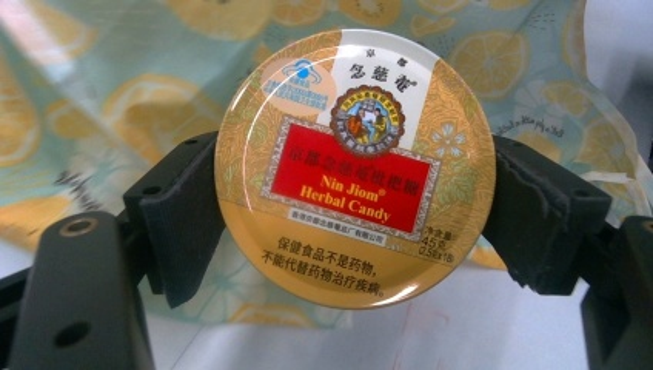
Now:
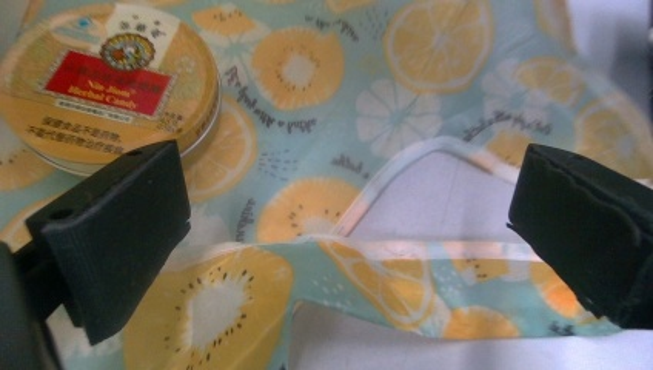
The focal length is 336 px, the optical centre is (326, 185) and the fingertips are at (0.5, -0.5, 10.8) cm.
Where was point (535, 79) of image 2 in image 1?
[556, 96]
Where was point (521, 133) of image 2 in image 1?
[541, 134]
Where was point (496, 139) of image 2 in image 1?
[521, 136]
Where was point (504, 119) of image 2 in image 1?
[528, 122]
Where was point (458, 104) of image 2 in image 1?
[495, 108]
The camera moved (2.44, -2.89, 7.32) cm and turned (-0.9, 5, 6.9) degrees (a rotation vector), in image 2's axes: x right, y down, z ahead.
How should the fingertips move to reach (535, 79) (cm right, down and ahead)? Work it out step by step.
In image 1: (556, 96)
Lens distortion: small
With the camera's turn undone = (556, 96) rotated by (0.9, -5, -6.9) degrees = (504, 71)
Parallax in x = 504 - 535 = -31 px
Pixels from centre = 504 - 326 = 178 px
Depth = (focal length * move right - pixels from centre * move ahead) / parallax = (336 * 2.44 - 178 * 7.32) / (-31) = (819.84 - 1302.96) / (-31) = -483.12 / (-31) = 15.6 cm
Right of the camera = (x - centre x) * depth / focal length = (535 - 326) * 15.6 / 336 = 9.7 cm
Down from the camera = (y - centre y) * depth / focal length = (79 - 185) * 15.6 / 336 = -4.9 cm
Offset = (right, down, depth) - fingertips = (9.7, -4.9, 15.6) - (0.5, -0.5, 10.8) = (9.2, -4.4, 4.8) cm
Between the fingers? no
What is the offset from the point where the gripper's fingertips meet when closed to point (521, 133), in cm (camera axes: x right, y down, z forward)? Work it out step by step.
In image 1: (541, 134)
Lens distortion: small
With the camera's turn undone = (541, 134) rotated by (0.9, -5, -6.9) degrees = (495, 109)
Parallax in x = 495 - 521 = -26 px
Pixels from centre = 495 - 326 = 169 px
Depth = (focal length * move right - pixels from centre * move ahead) / parallax = (336 * 2.44 - 169 * 7.32) / (-26) = (819.84 - 1237.08) / (-26) = -417.24 / (-26) = 16.0 cm
Right of the camera = (x - centre x) * depth / focal length = (521 - 326) * 16.0 / 336 = 9.3 cm
Down from the camera = (y - centre y) * depth / focal length = (133 - 185) * 16.0 / 336 = -2.5 cm
Offset = (right, down, depth) - fingertips = (9.3, -2.5, 16.0) - (0.5, -0.5, 10.8) = (8.8, -2.0, 5.2) cm
Between the fingers? no
